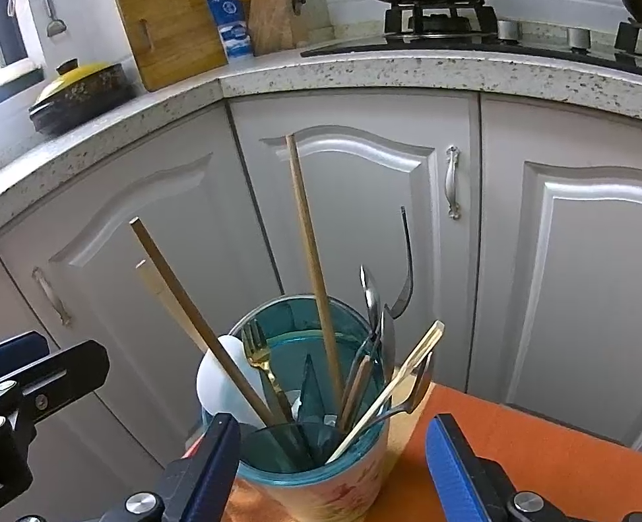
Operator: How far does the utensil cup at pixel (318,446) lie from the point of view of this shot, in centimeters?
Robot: 25.9 centimeters
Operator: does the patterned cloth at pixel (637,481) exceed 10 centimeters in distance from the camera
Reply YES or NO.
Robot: YES
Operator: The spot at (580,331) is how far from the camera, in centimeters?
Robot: 52.0 centimeters
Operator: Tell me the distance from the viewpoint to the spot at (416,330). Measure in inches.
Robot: 29.4 inches
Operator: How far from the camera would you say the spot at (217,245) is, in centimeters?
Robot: 77.2 centimeters
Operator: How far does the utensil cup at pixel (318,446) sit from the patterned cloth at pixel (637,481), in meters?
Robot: 0.276 meters
